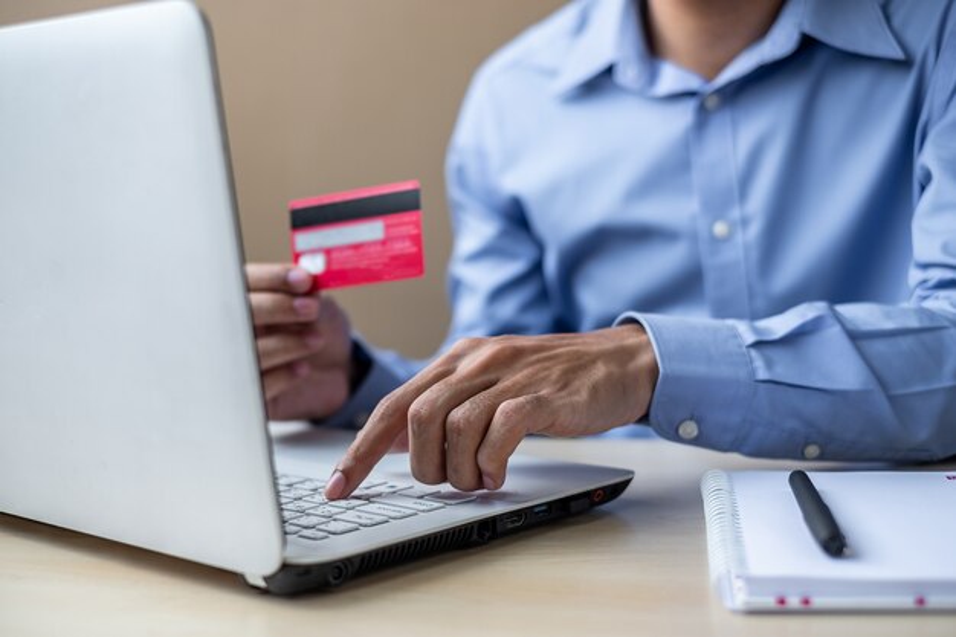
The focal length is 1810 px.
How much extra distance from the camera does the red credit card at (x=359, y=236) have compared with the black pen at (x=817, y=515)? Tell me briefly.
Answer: Close to 0.29 m.
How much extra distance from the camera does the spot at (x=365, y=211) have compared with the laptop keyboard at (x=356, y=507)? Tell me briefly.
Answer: Close to 0.22 m.
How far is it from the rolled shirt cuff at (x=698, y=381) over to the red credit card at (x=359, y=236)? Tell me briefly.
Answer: About 0.27 m.
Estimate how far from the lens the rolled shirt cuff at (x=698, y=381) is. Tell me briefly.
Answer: 1.20 m, roughly.
